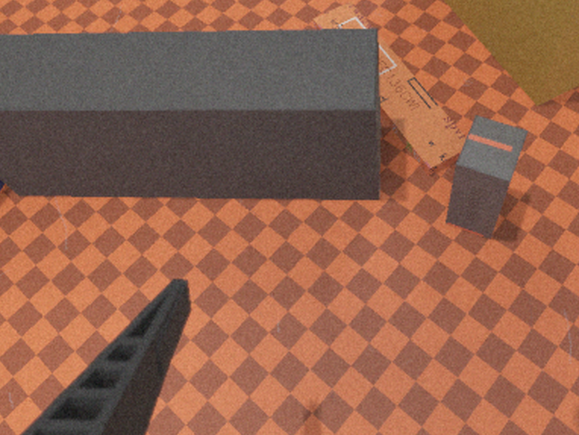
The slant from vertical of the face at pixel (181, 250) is 90 degrees.
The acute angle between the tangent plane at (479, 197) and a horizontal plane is 90 degrees.
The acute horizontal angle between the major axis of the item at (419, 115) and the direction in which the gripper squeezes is 59 degrees.
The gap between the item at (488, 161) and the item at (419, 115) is 1.1 cm.
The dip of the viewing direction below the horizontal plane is 62 degrees.
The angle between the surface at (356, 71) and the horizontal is 0 degrees.
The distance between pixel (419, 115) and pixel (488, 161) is 8.0 cm.
